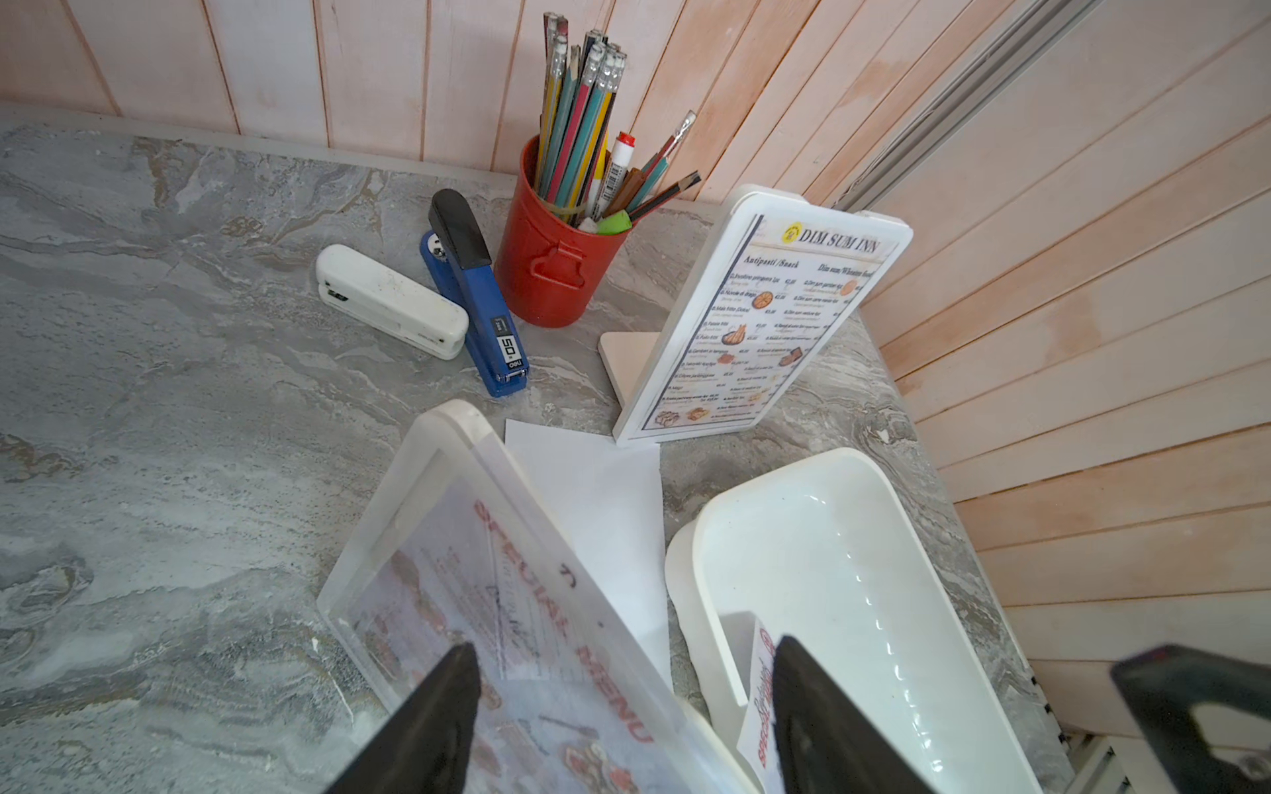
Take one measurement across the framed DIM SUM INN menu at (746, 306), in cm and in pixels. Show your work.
Real size ≈ 21.9 cm
Edges: (623, 442), (833, 210)
Size in pixels = √((833 - 623)² + (442 - 210)²) = 313 px
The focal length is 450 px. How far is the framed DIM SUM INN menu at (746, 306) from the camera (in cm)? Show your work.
Distance from the camera = focal length × real size / size in pixels = 450 × 21.9 / 313 = 31.5 cm
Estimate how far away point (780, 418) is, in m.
0.487
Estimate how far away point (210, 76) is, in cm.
32.1
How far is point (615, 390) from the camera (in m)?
0.394
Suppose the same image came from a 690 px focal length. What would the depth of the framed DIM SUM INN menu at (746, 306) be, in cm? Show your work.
Distance from the camera = focal length × real size / size in pixels = 690 × 21.9 / 313 = 48.3 cm
